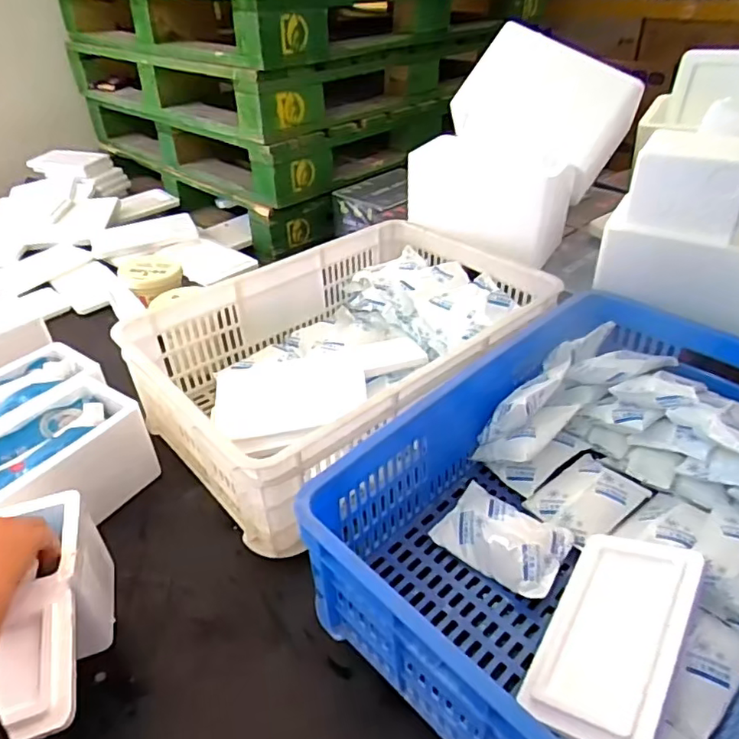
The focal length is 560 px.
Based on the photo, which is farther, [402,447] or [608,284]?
[608,284]

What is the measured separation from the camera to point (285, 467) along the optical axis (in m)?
0.612

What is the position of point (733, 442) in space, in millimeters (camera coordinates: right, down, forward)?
(429, 86, 657)

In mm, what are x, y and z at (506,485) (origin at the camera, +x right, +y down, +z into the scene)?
(186, 158, 761)

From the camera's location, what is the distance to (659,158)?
765 millimetres

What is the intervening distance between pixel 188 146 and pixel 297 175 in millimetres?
433

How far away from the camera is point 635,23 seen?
1889mm

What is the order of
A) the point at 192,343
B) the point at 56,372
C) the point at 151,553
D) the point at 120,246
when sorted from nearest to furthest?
the point at 151,553, the point at 56,372, the point at 192,343, the point at 120,246

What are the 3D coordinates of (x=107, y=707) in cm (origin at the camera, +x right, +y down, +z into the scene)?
(-26.7, 34.4, 56.8)

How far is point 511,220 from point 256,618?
0.734 metres

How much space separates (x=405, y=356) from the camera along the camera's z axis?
0.881 meters

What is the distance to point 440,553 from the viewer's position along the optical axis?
0.690 metres

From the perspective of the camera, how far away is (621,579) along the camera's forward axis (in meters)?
0.596

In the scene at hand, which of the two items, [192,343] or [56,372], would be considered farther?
[192,343]

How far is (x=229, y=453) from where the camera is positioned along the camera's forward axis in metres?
0.628

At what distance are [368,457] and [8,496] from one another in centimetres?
41.8

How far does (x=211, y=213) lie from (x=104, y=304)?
595 millimetres

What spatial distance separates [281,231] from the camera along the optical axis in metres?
1.438

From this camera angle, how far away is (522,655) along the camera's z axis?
0.591 metres

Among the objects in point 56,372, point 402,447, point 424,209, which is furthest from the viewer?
point 424,209

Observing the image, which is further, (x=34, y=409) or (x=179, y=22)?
(x=179, y=22)

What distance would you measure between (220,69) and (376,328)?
0.757 m

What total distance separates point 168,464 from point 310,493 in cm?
36.5
